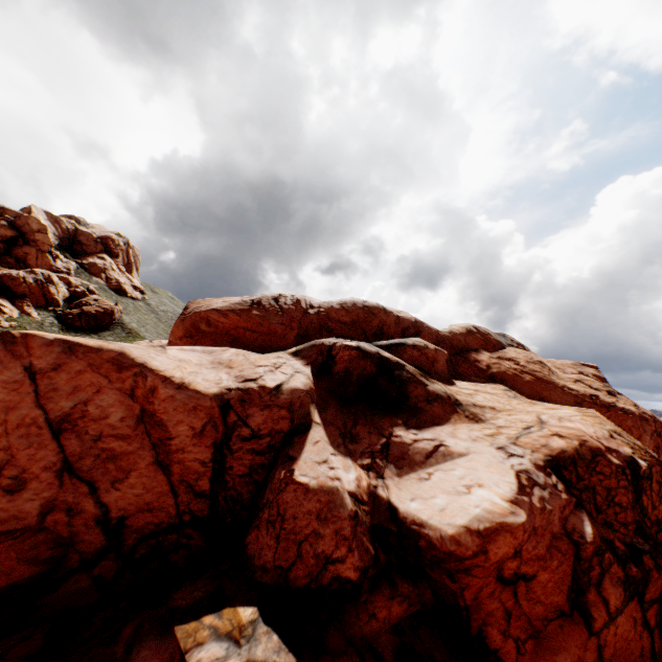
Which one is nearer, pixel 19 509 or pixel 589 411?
pixel 19 509

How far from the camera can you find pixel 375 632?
1132 cm

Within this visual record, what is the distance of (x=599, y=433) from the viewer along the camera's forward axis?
57.8 feet

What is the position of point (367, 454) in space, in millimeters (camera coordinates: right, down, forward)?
(1781, 5994, 16194)

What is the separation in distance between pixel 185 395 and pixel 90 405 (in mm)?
4201

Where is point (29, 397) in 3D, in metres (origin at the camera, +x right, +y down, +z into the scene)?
(-12.95, 2.89, 14.33)

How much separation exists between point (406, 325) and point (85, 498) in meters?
23.9

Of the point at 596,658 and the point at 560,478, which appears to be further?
the point at 560,478

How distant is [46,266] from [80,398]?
199ft

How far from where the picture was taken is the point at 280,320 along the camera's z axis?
2705 cm

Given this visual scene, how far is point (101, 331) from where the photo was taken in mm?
52910

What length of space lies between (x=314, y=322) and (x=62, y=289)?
5331 cm

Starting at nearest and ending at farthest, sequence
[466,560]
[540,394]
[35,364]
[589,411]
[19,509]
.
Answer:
1. [466,560]
2. [19,509]
3. [35,364]
4. [589,411]
5. [540,394]

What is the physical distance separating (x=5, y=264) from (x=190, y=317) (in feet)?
163

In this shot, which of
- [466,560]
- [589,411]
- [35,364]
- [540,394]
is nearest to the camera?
[466,560]

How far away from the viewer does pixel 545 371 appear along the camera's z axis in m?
30.4

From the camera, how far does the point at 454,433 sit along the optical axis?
1800cm

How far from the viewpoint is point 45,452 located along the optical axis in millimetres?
14108

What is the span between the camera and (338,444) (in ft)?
53.3

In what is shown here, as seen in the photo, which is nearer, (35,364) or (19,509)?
(19,509)

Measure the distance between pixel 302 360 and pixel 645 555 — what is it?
18.4 metres

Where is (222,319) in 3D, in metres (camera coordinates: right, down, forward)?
(-8.41, -0.87, 25.89)

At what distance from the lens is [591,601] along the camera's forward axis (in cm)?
1220
